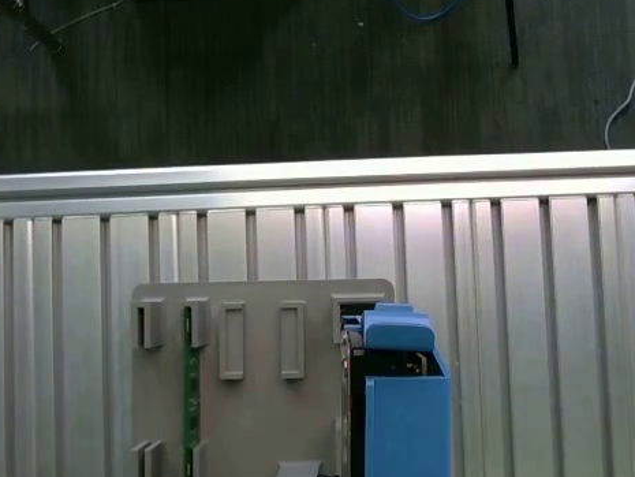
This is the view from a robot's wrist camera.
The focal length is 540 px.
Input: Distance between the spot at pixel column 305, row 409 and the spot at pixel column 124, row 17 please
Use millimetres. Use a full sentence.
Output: The distance from the spot at pixel column 305, row 409 to the spot at pixel column 124, row 17 is 1238 millimeters.
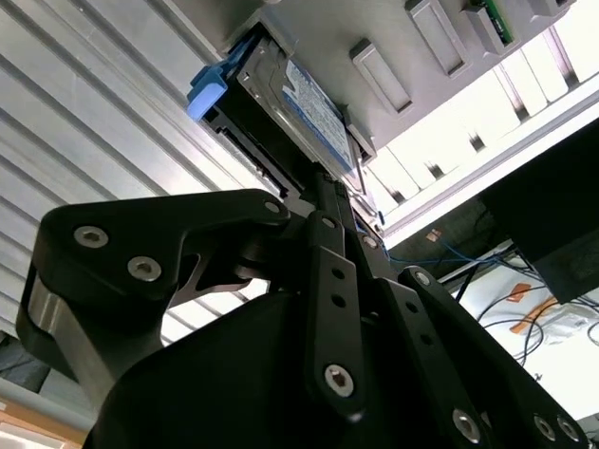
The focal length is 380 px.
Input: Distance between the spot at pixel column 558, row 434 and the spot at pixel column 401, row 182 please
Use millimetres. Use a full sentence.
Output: The distance from the spot at pixel column 558, row 434 to the spot at pixel column 401, row 182 is 274 millimeters.
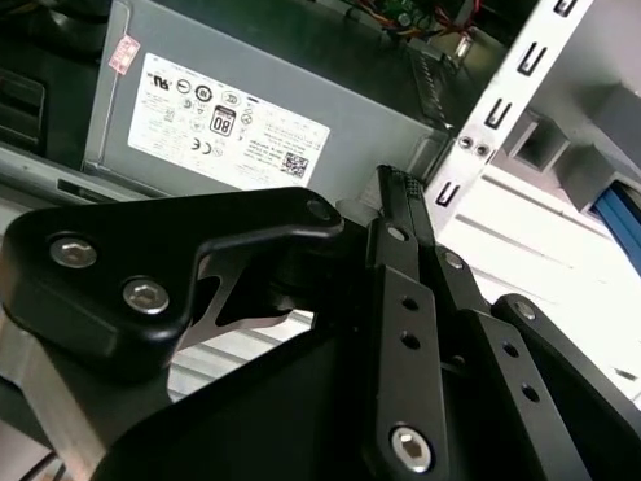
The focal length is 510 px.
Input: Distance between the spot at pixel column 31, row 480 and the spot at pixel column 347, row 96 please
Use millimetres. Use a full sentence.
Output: The distance from the spot at pixel column 31, row 480 to the spot at pixel column 347, row 96 is 441 millimeters.
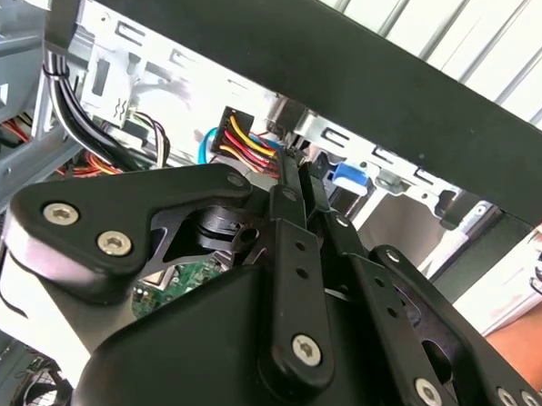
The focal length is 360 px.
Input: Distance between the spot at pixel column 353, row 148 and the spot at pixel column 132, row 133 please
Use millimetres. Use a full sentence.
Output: The distance from the spot at pixel column 353, row 148 to the spot at pixel column 132, row 133 is 242 millimeters.
